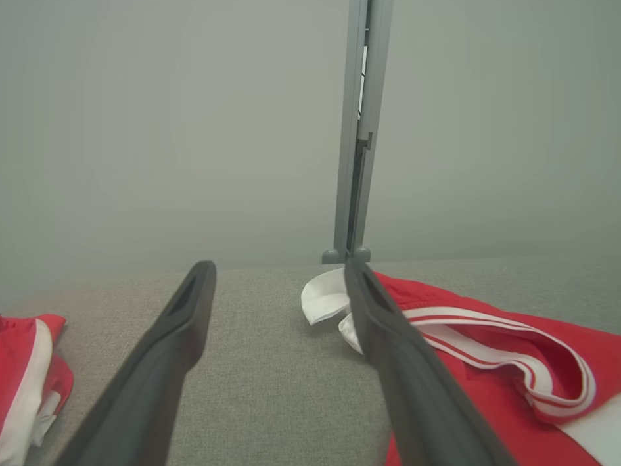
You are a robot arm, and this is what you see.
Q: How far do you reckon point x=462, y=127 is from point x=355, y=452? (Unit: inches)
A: 25.4 in.
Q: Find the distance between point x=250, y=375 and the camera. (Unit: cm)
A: 27.7 cm.
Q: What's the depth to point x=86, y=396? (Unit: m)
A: 0.253 m.
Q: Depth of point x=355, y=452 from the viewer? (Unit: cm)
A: 22.1 cm.
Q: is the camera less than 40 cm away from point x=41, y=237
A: No.
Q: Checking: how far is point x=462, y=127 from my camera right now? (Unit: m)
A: 0.675 m.
